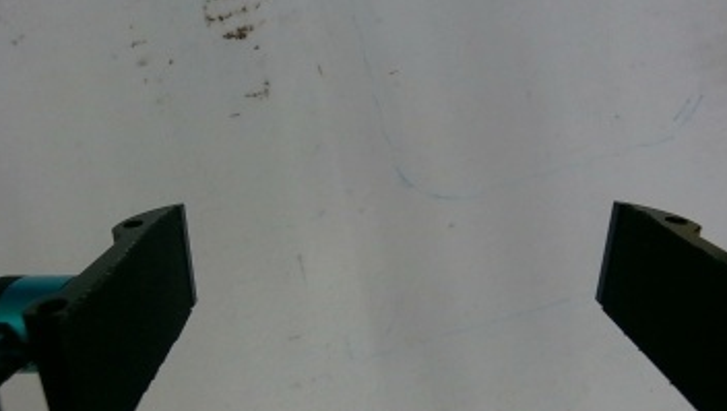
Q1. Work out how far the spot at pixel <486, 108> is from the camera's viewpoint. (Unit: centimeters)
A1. 24.6

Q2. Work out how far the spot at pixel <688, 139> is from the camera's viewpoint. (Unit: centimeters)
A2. 25.4

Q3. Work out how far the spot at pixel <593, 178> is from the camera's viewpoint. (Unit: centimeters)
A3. 25.3

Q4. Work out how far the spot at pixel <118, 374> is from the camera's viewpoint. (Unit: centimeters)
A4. 6.9

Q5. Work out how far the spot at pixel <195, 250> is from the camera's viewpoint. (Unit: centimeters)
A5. 24.2

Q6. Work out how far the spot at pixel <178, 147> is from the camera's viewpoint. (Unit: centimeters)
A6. 23.7

